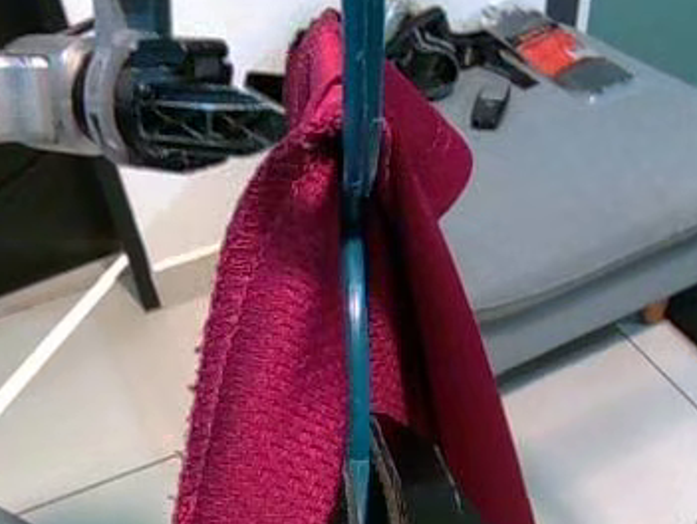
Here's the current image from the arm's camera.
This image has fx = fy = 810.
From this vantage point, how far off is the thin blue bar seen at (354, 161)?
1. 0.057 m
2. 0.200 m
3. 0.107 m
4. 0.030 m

3. 0.107 m

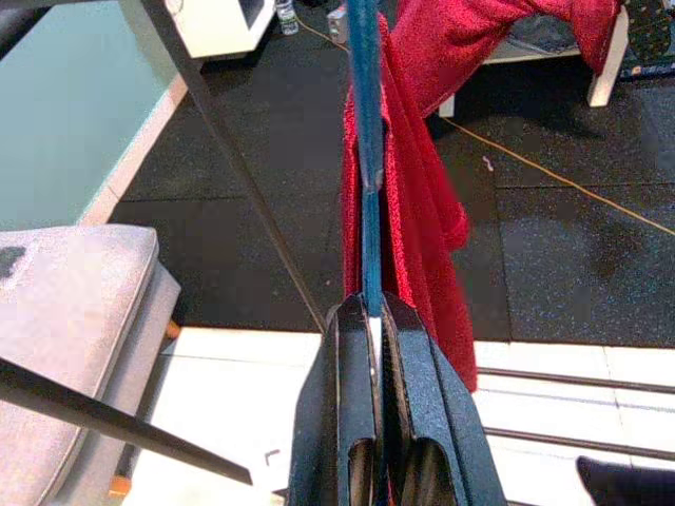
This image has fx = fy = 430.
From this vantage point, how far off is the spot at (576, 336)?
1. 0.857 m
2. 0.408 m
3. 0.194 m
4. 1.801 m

1. 0.857 m

